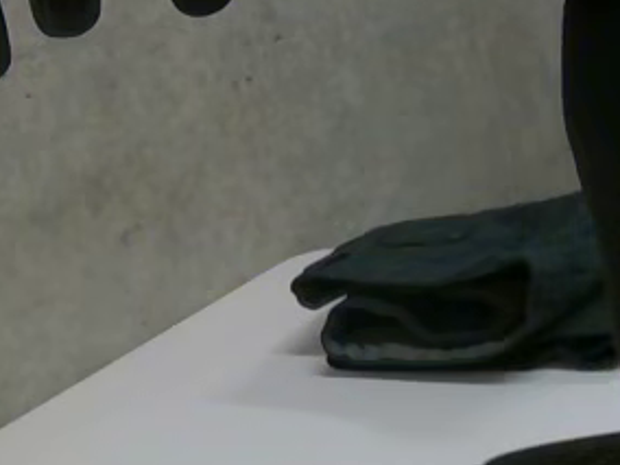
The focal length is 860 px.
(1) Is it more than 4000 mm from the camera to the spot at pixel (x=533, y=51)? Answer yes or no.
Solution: No
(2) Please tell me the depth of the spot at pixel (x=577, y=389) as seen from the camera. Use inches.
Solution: That's 20.9 in.
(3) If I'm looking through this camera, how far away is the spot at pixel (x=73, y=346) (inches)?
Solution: Roughly 31.2 in.
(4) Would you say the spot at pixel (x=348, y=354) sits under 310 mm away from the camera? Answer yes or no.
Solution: No
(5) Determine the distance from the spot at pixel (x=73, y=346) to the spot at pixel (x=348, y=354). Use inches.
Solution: Around 12.0 in.
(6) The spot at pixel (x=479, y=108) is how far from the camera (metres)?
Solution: It's 1.380 m away.
